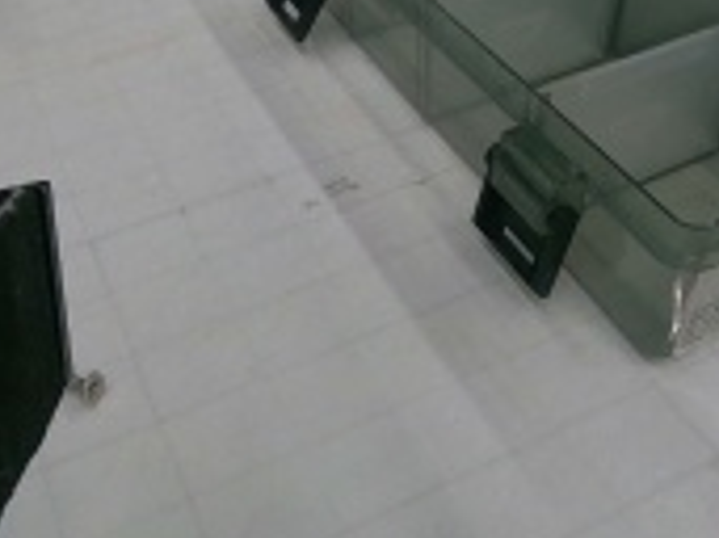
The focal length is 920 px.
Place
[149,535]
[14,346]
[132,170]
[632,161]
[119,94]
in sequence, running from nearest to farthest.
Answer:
[14,346]
[149,535]
[632,161]
[132,170]
[119,94]

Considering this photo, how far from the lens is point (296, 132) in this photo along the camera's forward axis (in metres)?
0.254

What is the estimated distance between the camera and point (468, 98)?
220mm

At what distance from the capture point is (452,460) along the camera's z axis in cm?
18.2

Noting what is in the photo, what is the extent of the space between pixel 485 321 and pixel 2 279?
0.135 metres

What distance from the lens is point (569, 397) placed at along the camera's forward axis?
0.623ft

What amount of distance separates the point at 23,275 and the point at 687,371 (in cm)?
14.6

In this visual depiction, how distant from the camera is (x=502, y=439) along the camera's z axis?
0.184m

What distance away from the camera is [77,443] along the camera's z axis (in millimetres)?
187

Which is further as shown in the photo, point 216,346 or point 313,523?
point 216,346

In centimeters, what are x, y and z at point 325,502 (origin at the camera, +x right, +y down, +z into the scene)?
(-0.7, 4.4, 17.6)

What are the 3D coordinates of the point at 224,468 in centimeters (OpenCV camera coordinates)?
(-2.6, 3.9, 18.2)

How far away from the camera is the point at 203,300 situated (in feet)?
0.698

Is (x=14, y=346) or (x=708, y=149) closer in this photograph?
(x=14, y=346)

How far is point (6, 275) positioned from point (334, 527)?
102mm

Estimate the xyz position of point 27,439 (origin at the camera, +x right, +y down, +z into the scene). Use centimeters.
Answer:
(-3.3, 1.7, 9.0)

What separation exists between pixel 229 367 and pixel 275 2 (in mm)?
137

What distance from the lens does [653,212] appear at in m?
0.168

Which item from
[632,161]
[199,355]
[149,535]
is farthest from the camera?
[632,161]

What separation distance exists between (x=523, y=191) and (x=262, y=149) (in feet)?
0.275

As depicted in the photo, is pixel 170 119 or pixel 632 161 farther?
pixel 170 119

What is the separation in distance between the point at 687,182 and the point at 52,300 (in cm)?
17.7

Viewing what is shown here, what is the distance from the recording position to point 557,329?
20.2cm
